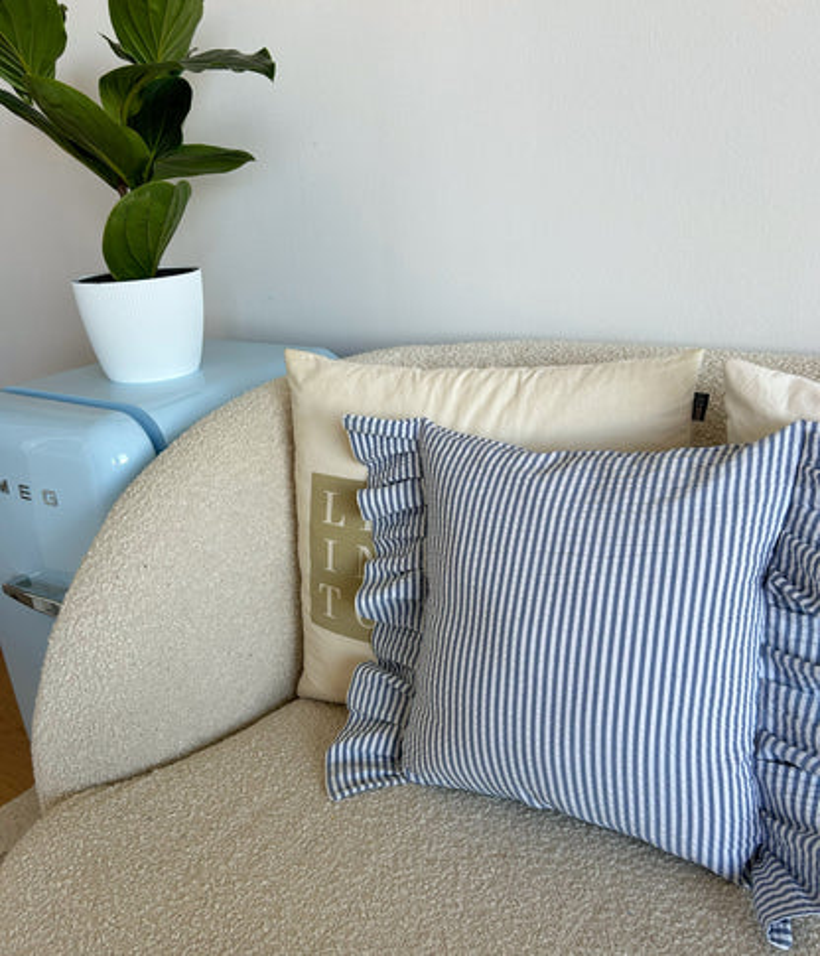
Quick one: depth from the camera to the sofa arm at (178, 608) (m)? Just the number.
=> 1.36
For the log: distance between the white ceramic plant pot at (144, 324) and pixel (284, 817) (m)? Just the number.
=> 0.69
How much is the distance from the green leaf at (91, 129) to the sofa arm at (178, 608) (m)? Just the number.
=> 0.62
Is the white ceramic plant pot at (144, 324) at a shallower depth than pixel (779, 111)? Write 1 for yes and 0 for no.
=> 0
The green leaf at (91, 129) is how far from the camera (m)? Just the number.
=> 1.46
